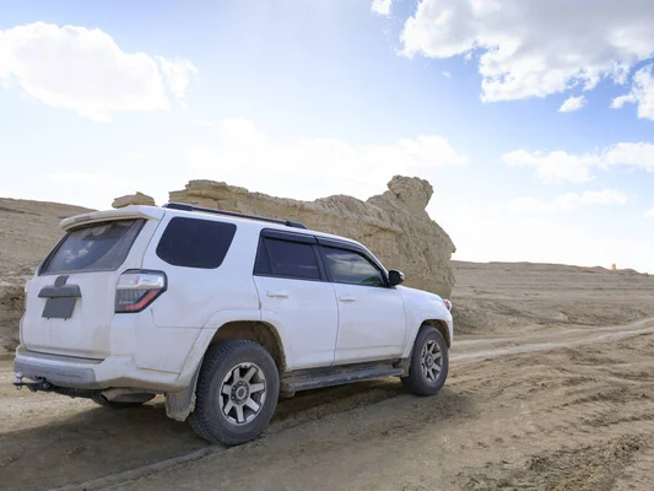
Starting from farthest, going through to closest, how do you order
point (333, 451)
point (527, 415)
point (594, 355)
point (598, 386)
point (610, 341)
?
point (610, 341), point (594, 355), point (598, 386), point (527, 415), point (333, 451)

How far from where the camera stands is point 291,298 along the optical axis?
486 centimetres

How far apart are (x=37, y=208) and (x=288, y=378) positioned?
31.6 m

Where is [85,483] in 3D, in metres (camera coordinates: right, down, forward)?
(-1.63, 1.60, 3.60)

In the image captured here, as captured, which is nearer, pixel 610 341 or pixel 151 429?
pixel 151 429

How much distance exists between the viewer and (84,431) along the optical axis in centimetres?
468

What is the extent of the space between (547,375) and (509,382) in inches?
28.4

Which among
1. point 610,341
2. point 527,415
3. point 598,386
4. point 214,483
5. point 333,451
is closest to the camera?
point 214,483

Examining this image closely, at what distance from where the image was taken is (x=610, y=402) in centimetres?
589

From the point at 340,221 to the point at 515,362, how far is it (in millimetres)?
9259

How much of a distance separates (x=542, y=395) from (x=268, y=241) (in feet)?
12.4

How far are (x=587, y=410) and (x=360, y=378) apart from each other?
7.95 ft

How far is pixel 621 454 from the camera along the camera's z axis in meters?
4.17

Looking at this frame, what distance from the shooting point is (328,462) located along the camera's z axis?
4.07 m

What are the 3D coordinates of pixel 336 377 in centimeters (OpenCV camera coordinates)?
(10, 131, 526)

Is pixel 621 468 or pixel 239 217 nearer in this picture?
pixel 621 468

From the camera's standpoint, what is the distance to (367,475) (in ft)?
12.4

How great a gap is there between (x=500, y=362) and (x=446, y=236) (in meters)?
12.9

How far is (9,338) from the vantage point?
11063mm

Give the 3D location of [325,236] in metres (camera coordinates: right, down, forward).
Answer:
(-0.01, -0.10, 5.72)

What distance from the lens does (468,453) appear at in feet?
14.0

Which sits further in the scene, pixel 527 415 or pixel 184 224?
pixel 527 415

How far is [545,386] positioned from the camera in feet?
21.9
